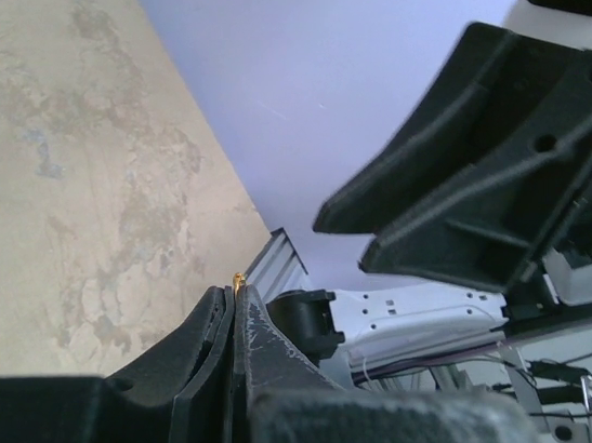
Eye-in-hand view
deeper of pixel (189, 349) and pixel (106, 292) - pixel (106, 292)
real distance pixel (123, 384) to pixel (15, 293) - 0.37m
depth reading for pixel (123, 384) - 0.07m
d(pixel (189, 349), pixel (446, 1)) - 0.67m
pixel (40, 212) distance to camera - 0.42m
